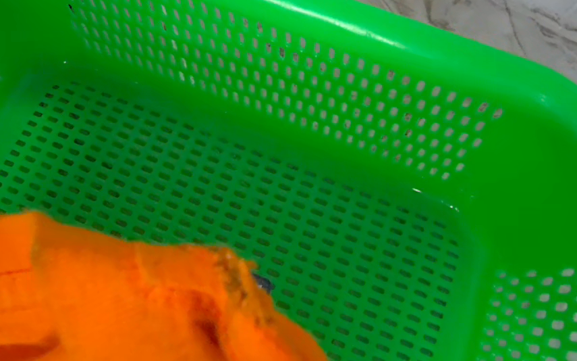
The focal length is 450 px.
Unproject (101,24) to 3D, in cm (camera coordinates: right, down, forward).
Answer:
(-10.8, -8.4, 26.9)

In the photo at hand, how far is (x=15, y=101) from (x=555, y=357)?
1.067 ft

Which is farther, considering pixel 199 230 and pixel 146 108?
pixel 146 108

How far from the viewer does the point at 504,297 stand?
0.754ft

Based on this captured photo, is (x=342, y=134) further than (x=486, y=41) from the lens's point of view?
No

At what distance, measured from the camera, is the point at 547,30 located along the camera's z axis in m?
0.298

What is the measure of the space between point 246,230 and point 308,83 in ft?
0.293

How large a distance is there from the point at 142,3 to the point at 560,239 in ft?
0.755

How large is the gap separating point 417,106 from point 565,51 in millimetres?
151

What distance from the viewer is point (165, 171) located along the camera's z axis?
0.284m

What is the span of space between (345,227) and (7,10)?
22.7 centimetres

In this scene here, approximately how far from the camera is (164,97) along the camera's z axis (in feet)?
0.974

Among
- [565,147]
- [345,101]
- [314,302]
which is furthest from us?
[314,302]

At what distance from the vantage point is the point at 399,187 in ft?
0.890

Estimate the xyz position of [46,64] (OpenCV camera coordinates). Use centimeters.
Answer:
(-15.6, -7.0, 30.2)

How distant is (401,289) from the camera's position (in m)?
0.257

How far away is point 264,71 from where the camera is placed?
0.243 meters

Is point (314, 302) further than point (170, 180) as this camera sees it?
No

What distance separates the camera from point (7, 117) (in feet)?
0.965

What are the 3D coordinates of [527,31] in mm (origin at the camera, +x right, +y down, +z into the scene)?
(163, -95, 298)

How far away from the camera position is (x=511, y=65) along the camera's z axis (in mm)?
190

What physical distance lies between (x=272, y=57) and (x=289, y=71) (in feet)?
0.037

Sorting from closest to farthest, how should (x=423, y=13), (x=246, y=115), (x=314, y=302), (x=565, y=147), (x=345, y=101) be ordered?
(x=565, y=147)
(x=345, y=101)
(x=314, y=302)
(x=246, y=115)
(x=423, y=13)
